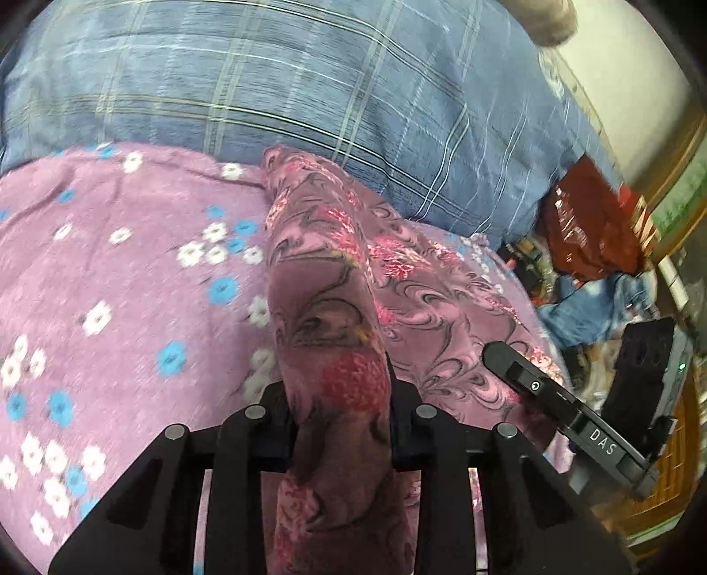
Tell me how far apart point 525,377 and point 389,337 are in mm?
93

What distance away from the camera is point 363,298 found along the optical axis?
11.1cm

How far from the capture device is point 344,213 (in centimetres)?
16.3

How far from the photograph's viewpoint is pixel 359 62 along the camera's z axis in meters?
0.249

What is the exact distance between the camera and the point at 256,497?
5.1 centimetres

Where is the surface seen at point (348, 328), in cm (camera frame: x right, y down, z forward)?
(0.1, 1.4, 9.8)

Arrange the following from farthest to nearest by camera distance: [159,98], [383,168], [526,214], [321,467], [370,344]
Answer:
1. [526,214]
2. [383,168]
3. [159,98]
4. [370,344]
5. [321,467]

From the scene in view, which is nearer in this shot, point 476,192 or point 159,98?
point 159,98

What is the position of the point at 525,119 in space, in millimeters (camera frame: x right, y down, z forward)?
(310, -293, 317)

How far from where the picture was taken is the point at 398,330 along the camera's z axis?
0.151 m

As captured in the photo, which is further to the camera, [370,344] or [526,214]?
[526,214]

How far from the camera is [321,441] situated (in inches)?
3.01

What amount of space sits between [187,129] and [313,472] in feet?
1.185

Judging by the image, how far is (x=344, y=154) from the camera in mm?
328

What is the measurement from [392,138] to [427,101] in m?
0.079

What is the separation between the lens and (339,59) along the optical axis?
24.4 centimetres

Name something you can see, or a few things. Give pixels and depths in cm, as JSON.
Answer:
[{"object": "big blue plaid pillow", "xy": [274, 84], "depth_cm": 24.9}]

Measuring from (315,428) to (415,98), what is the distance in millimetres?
383
